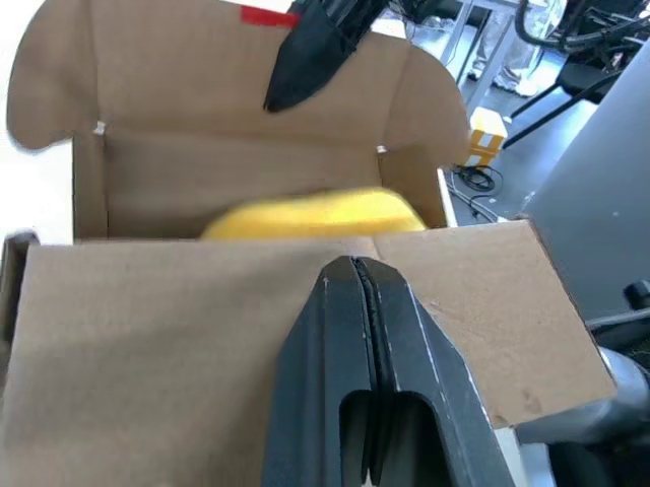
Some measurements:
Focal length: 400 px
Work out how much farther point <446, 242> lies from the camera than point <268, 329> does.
3.0 cm

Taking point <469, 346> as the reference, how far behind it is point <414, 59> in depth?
12.3 cm

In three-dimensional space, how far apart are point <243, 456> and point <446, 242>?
8.1 cm

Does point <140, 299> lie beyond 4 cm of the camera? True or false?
True

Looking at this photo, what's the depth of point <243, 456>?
7.5 cm

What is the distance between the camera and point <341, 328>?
6.6 cm

